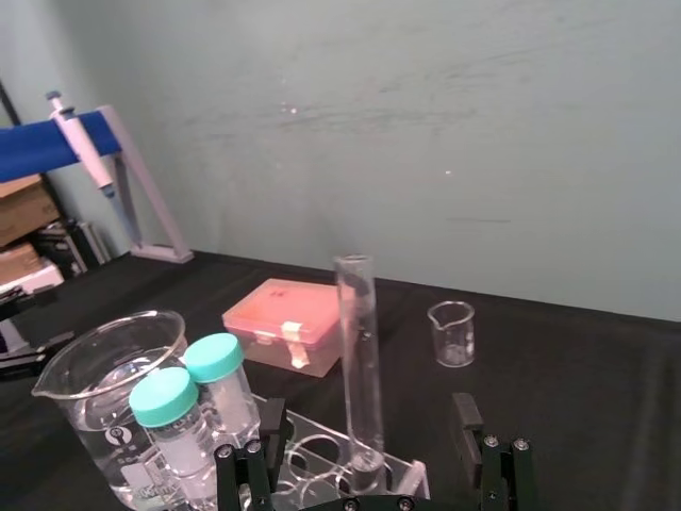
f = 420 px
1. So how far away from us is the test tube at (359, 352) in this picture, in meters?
0.208 meters
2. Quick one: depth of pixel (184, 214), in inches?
49.9 inches
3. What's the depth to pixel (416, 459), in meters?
0.308 meters
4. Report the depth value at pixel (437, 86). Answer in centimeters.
68.1 centimeters
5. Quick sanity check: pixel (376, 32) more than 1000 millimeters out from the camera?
no
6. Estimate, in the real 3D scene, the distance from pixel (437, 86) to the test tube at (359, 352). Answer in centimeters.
59.5 centimeters
